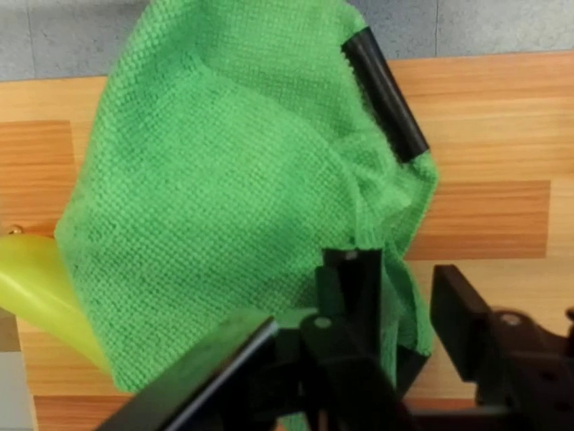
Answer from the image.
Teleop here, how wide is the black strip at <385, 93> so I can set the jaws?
1.1 centimetres.
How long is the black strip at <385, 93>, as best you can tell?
4.8 centimetres.
